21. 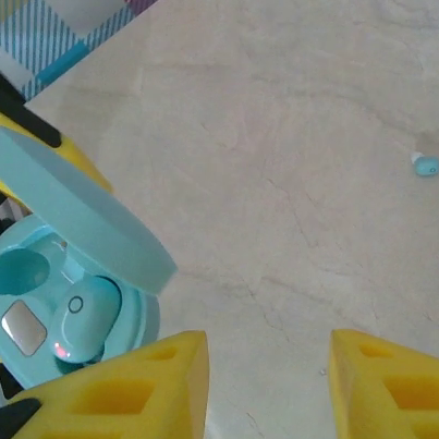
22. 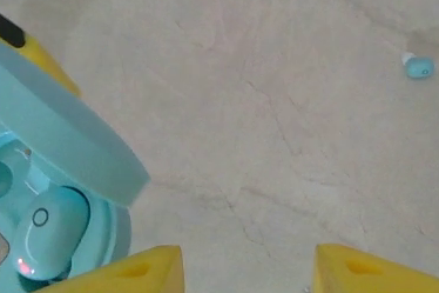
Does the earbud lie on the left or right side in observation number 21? left
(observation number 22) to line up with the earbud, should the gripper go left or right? left
